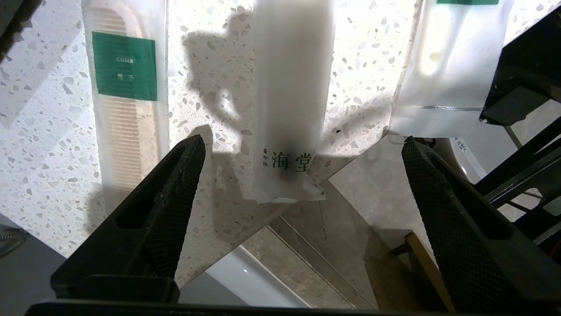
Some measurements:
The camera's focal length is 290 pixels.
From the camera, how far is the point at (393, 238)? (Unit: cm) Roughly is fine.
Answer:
about 123 cm
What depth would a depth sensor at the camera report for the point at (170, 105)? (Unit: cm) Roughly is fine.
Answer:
about 14 cm
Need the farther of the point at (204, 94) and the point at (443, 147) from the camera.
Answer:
the point at (443, 147)
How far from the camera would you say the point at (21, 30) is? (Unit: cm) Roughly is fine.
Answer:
about 13 cm
